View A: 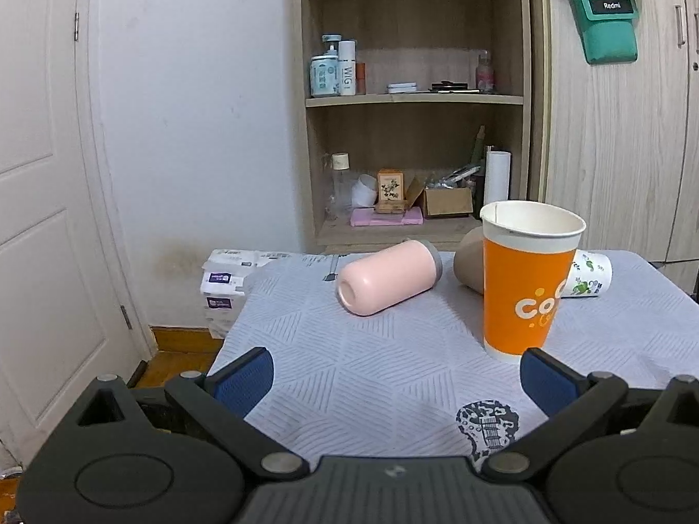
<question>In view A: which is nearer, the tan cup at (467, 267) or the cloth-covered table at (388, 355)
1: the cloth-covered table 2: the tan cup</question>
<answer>1: the cloth-covered table</answer>
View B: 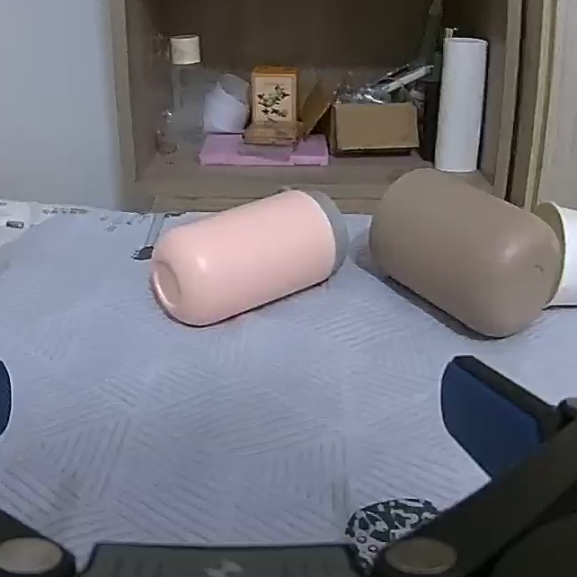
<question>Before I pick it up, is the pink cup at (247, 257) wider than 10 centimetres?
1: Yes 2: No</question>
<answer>2: No</answer>
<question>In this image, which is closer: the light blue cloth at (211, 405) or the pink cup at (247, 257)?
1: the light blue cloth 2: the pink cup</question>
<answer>1: the light blue cloth</answer>
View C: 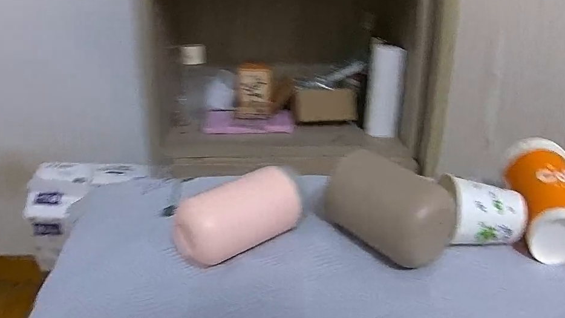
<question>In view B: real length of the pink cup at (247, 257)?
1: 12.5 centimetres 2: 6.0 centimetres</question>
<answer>1: 12.5 centimetres</answer>
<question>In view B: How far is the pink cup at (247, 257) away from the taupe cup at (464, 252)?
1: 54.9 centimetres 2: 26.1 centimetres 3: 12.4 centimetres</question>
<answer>3: 12.4 centimetres</answer>
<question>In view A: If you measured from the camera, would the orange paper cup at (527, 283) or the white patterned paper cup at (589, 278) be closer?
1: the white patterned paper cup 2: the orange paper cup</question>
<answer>2: the orange paper cup</answer>
